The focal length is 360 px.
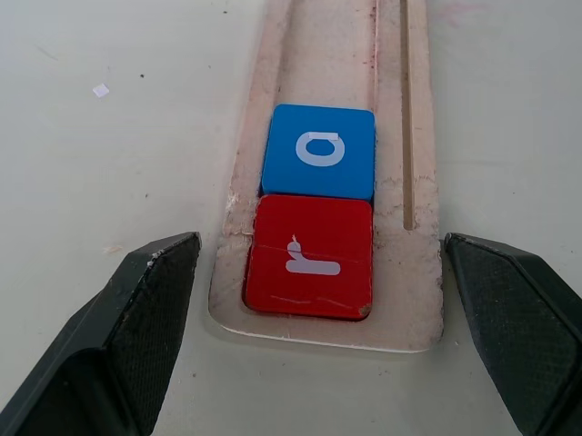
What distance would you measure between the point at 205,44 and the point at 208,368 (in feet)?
0.37

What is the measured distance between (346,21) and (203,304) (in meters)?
0.11

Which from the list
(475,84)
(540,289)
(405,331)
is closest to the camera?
(540,289)

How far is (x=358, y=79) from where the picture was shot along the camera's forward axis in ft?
0.40

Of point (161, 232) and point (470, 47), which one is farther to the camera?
point (470, 47)

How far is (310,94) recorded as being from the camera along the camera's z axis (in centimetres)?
11.9

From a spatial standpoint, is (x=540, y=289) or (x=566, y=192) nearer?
(x=540, y=289)

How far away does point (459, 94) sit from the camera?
0.12 m

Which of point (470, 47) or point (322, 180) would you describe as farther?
point (470, 47)

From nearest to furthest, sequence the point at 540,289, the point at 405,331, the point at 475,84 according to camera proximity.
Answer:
the point at 540,289, the point at 405,331, the point at 475,84

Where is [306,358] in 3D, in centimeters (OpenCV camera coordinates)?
(0.4, 3.5, 9.1)

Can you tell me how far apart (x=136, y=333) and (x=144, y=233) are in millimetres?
47

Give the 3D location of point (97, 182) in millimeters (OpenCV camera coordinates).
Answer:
(-61, -12, 112)

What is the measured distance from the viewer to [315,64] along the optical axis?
125mm

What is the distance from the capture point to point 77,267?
0.334ft

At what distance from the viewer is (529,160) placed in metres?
0.11

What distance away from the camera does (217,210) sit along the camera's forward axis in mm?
108

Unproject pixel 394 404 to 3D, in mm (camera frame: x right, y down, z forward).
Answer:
(25, 44, 85)

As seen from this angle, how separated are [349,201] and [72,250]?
8.1 cm

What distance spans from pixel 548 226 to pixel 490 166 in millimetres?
23

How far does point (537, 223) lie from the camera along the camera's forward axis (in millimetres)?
100

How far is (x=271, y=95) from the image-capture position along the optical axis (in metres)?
0.12

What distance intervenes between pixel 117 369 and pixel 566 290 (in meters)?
0.08
